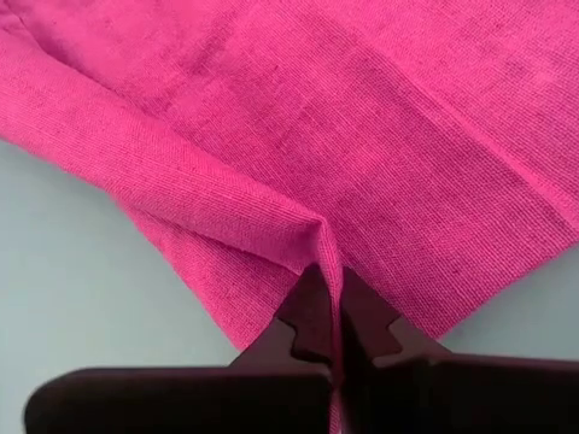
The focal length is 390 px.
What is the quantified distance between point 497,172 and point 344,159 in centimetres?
4.5

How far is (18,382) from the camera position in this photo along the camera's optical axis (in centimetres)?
14.4

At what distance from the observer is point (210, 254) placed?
0.417ft

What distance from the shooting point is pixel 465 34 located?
0.405 ft

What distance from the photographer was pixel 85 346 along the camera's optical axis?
13.8 centimetres

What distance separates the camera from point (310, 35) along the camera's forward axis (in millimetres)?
134

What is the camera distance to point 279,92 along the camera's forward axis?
0.134 metres

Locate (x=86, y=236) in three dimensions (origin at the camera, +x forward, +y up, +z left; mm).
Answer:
(142, -7, 75)

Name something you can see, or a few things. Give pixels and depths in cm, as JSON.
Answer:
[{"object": "towel", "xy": [323, 246], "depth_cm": 10.9}]

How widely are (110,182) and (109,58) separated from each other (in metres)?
0.056

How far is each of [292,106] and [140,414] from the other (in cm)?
11.4

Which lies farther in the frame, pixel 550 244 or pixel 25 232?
pixel 25 232

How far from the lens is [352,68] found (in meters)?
0.129

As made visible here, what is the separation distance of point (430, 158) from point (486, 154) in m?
0.016

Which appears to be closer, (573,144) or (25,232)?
(573,144)

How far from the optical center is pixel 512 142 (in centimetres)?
11.3

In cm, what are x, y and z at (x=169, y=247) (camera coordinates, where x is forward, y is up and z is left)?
(13.1, -1.0, 4.1)
